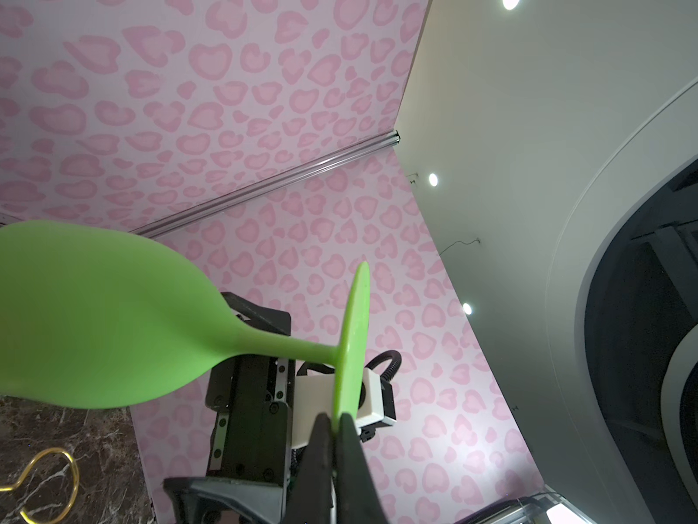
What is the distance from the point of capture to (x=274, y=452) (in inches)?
8.10

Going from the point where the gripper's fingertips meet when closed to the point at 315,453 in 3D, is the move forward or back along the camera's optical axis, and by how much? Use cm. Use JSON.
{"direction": "back", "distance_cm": 2.0}

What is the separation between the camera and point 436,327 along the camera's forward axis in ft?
2.90

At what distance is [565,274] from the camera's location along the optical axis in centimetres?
191.6

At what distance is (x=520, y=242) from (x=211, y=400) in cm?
233.9

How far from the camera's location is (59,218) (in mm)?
646

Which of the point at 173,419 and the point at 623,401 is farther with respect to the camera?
the point at 623,401

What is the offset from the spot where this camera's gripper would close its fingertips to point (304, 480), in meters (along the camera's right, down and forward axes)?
(-0.003, -0.005, -0.028)

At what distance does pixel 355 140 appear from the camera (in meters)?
0.90

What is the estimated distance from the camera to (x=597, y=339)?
2.15m

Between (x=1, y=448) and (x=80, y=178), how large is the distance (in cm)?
46.5

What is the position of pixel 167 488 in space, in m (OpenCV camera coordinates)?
(-0.093, 0.108, 0.144)

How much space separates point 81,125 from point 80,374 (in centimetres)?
58.4

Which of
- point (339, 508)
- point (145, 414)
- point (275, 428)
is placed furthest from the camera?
point (145, 414)

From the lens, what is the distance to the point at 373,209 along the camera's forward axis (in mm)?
926

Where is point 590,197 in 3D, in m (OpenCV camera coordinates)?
(1.249, -0.314, 1.600)

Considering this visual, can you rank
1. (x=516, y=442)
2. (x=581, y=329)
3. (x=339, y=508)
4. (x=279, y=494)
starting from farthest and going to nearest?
(x=581, y=329)
(x=516, y=442)
(x=279, y=494)
(x=339, y=508)

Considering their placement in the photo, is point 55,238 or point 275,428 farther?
point 275,428

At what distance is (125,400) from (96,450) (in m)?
0.70

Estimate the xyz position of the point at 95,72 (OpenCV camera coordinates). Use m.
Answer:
(-0.386, -0.270, 0.421)

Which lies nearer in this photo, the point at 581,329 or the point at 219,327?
the point at 219,327

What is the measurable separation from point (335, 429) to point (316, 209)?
2.810 feet

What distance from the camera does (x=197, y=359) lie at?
0.12m

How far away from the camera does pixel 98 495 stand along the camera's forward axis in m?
0.55

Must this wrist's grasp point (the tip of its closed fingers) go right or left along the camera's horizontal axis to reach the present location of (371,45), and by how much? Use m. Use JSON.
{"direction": "right", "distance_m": 0.051}

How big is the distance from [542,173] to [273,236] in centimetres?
168.6

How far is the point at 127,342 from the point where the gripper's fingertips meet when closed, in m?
0.09
